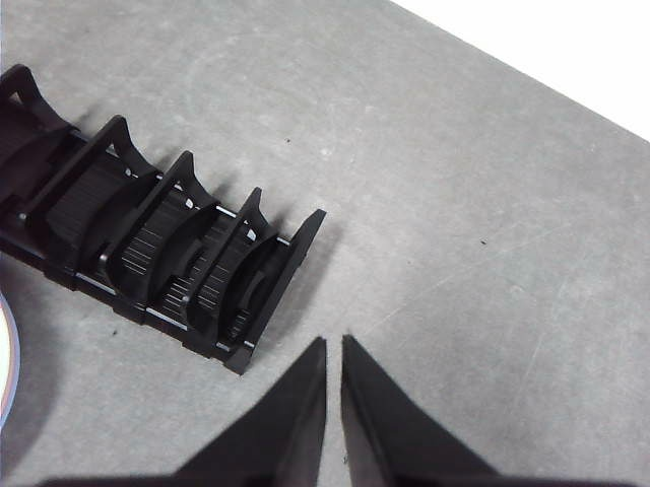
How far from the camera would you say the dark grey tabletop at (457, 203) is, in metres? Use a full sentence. The dark grey tabletop at (457, 203) is at a depth of 0.485 metres.
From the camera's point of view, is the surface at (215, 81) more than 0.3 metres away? Yes.
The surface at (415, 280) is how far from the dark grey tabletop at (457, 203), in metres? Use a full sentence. The real-world distance between the dark grey tabletop at (457, 203) and the surface at (415, 280) is approximately 0.109 metres.
